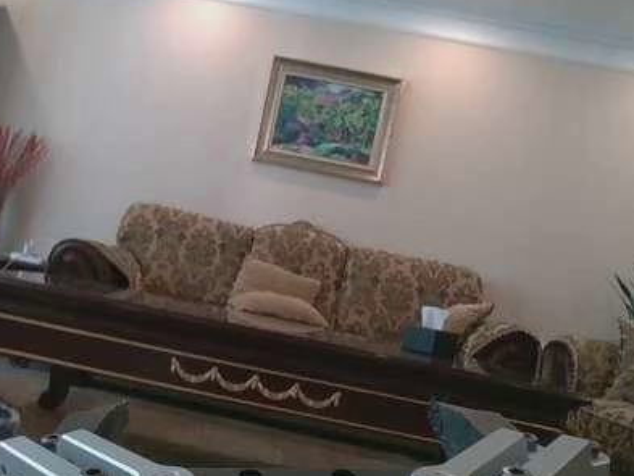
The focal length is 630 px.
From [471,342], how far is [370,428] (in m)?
1.425

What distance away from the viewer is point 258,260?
3525 millimetres

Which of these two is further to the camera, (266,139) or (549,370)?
(266,139)

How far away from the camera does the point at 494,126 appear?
13.084 feet

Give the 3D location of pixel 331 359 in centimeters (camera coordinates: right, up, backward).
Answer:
(3.6, -31.8, -165.5)

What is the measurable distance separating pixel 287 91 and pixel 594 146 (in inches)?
74.05

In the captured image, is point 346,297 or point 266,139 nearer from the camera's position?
point 346,297

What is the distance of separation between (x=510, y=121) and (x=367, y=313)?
4.998ft

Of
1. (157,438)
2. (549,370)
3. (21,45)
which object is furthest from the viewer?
(21,45)

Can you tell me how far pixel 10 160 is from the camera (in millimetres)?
3699

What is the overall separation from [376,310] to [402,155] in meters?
1.025

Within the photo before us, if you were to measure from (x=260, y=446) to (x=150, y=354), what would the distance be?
3.302 ft

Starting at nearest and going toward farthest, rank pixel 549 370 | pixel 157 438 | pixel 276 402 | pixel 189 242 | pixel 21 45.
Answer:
pixel 276 402 → pixel 157 438 → pixel 549 370 → pixel 189 242 → pixel 21 45

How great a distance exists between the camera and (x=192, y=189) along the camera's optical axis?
3851 mm

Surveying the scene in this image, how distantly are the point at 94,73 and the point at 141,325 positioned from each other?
108.11 inches

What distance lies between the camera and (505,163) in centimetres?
396.7

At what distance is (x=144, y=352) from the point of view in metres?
1.637

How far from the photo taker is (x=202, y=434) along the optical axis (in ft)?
8.001

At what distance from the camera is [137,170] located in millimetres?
3843

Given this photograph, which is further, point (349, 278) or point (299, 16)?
point (299, 16)

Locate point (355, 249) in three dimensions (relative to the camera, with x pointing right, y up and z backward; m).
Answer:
(0.212, -0.067, -3.637)

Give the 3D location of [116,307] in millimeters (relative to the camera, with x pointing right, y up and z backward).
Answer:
(-526, -182, -1610)

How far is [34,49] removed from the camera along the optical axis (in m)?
3.879
